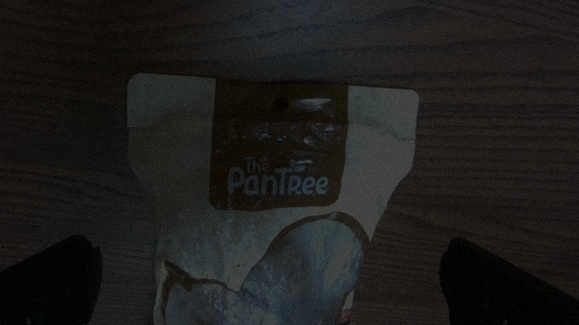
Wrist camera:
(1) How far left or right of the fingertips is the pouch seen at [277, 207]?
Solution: right 0.010 m
